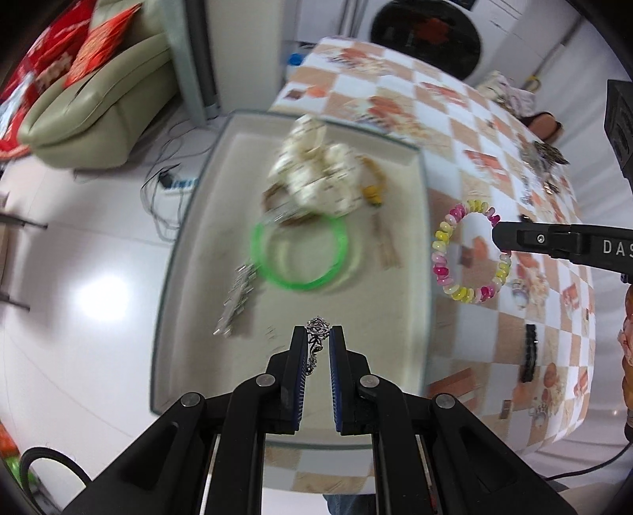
Q1. Compute the depth of the cream scrunchie at 321,174 in camera coordinates. Reply in plain English.
A1. Depth: 184mm.

Q2. I want to know how far pixel 432,176 is from the silver clip at 237,297. Reply in plain English.
A2. Approximately 261mm.

Q3. Pixel 139,308 farther than the cream tray at 190,222 by? Reply in plain English.
A3. It's 481mm deeper.

Q4. I want to know how far pixel 489,165 is from the camera. Reply in plain English.
A4. Somewhere near 298mm.

